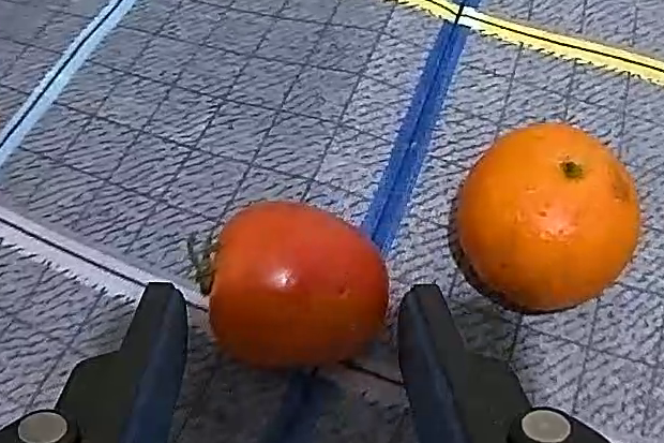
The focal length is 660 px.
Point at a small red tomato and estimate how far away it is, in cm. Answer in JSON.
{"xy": [297, 286], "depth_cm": 10.6}
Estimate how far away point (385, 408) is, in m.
0.119
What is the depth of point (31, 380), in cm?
12.7
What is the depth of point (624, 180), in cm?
11.9
